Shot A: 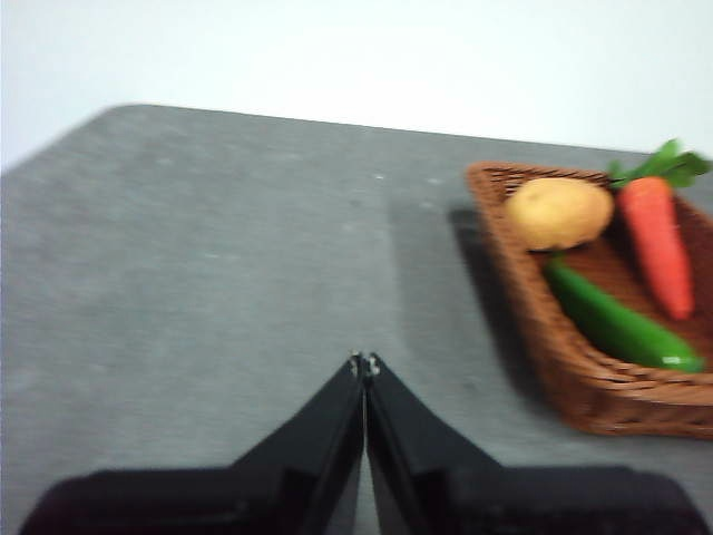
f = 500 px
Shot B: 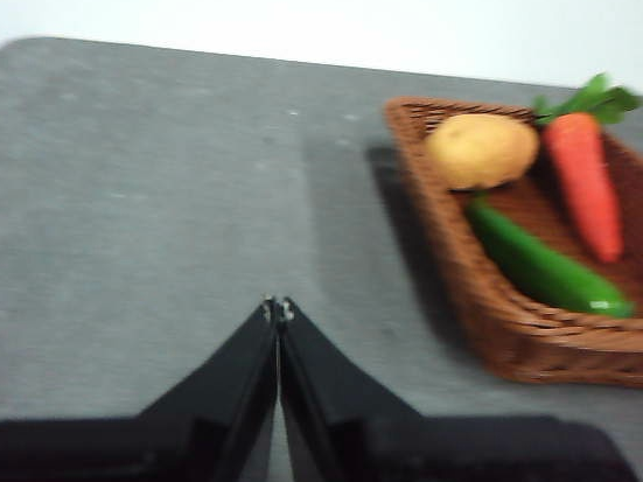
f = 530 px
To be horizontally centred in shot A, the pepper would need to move left.
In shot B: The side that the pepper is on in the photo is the right.
